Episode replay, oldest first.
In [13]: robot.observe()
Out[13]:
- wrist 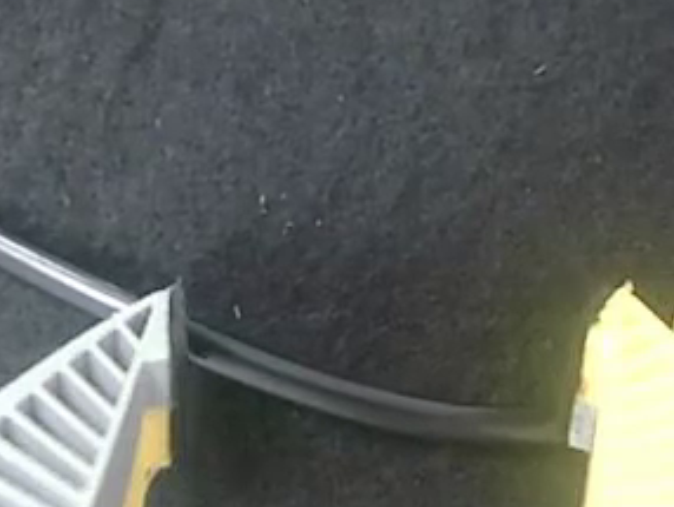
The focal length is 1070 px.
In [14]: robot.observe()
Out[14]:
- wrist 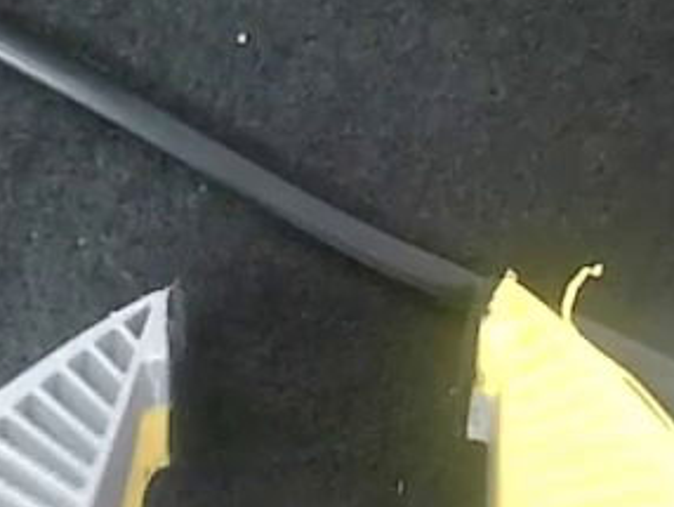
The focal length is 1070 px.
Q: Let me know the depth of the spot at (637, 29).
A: 129 mm
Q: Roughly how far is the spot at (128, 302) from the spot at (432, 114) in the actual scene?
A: 42 mm
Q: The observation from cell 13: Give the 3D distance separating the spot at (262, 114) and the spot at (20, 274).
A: 35 mm
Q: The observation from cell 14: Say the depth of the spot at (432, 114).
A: 128 mm
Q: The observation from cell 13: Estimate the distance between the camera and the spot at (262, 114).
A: 130 mm
